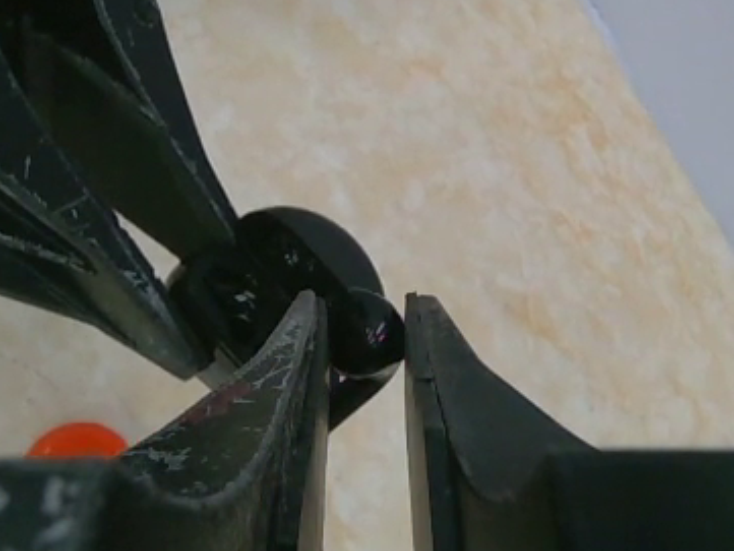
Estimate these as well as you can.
### Need to know the nearer one: pixel <84, 415> or pixel <27, 269>.
pixel <27, 269>

### I need the actual distance from pixel <645, 320> to pixel <27, 269>, not the on-screen one. Use centimeters. Leave out the unit.
49.6

### Pixel <645, 320> is further than pixel <92, 127> by how much in centimeters? Leave out the unit.
40.4

